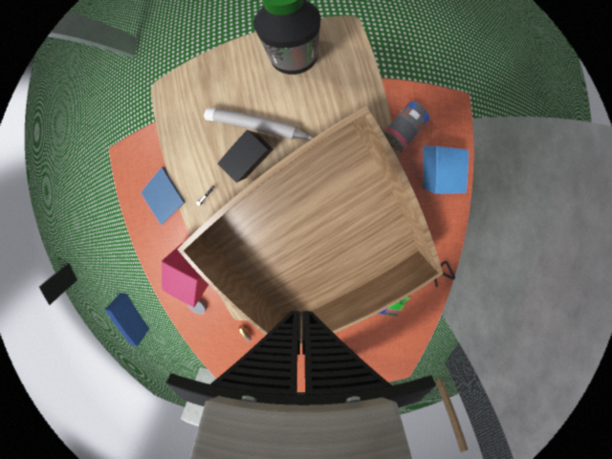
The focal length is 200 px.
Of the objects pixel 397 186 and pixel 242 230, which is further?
pixel 242 230

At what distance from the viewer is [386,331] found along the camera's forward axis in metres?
0.35

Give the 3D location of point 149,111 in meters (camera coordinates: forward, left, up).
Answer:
(0.745, 0.878, 0.663)

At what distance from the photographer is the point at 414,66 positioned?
0.66 metres

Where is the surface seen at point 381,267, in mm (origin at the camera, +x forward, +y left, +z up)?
(290, -115, -58)

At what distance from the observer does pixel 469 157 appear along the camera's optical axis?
0.728ft

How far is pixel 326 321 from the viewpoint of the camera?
0.28 meters

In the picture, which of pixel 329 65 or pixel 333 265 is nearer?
pixel 329 65

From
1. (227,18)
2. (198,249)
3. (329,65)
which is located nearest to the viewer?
(329,65)

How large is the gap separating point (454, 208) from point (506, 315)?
0.42 m

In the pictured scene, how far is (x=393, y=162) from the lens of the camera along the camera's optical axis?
173 millimetres

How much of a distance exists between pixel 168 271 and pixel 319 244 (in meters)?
0.22

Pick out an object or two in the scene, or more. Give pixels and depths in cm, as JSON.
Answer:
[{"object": "bolt", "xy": [206, 195], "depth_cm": 24.9}, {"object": "bin", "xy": [320, 233], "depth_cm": 27.1}, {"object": "bottle", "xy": [289, 33], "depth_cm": 10.8}, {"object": "marker", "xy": [255, 123], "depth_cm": 20.5}, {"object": "cube", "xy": [182, 278], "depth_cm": 23.6}, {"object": "battery", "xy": [406, 125], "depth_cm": 18.7}]

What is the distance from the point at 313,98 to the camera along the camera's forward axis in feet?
0.68

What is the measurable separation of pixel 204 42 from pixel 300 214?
1134mm

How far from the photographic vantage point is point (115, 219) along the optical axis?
1.00 meters

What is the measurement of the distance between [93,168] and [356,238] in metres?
1.83

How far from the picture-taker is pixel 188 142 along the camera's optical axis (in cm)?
22.6
